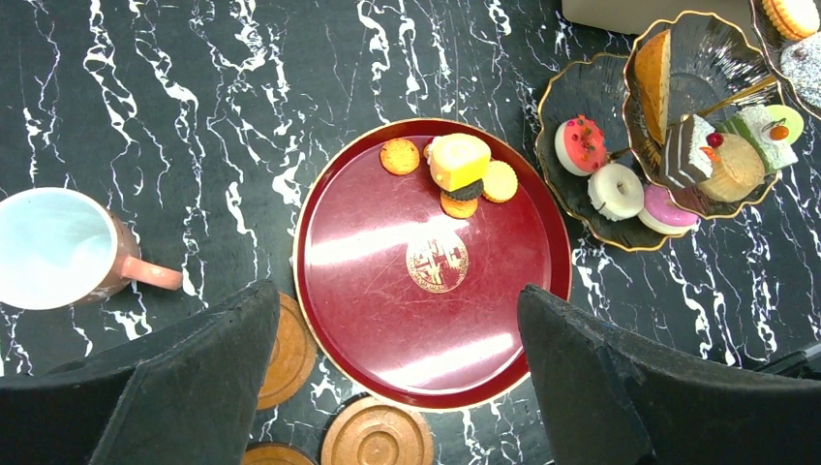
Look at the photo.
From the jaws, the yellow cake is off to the right as seen in the photo.
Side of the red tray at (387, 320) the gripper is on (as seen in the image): right
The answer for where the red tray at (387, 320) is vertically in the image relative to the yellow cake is down.
